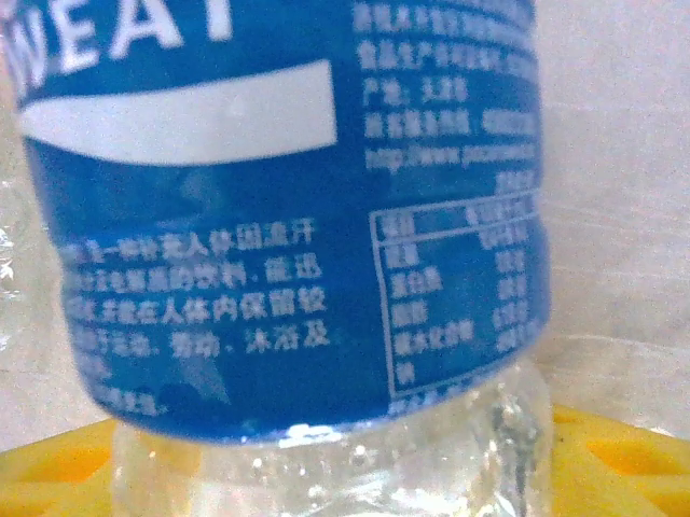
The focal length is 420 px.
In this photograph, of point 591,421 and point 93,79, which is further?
point 591,421

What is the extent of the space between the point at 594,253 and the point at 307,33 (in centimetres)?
6.9

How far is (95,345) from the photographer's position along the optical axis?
0.181 feet

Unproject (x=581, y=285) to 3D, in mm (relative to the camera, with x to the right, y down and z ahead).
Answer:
(48, 5, 83)

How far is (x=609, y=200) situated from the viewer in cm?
7.9

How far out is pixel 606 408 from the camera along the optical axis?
86 millimetres

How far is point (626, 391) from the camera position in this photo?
85 millimetres

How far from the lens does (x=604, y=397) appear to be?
8.6cm

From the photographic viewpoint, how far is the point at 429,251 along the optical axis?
2.01 inches

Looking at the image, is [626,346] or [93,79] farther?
[626,346]

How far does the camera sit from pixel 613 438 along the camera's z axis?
0.069 m

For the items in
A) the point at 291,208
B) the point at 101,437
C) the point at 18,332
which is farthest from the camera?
the point at 18,332

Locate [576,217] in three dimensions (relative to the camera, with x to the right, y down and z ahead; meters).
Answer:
(0.046, -0.008, 0.081)

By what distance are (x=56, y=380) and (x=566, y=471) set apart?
0.462ft

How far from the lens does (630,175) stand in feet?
0.253

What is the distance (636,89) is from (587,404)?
6.2 cm

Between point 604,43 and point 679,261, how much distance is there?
0.042 meters

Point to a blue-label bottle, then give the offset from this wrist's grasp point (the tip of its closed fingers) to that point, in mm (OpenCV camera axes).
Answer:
(279,214), offset (-8, -40, -47)
